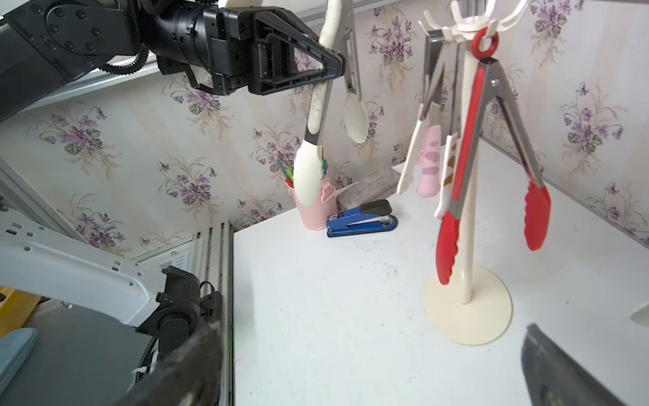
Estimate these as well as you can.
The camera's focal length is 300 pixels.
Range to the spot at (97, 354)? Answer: ~634 mm
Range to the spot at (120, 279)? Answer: ~435 mm
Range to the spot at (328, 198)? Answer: ~665 mm
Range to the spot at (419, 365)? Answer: ~443 mm
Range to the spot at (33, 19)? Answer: ~266 mm
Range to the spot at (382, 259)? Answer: ~595 mm
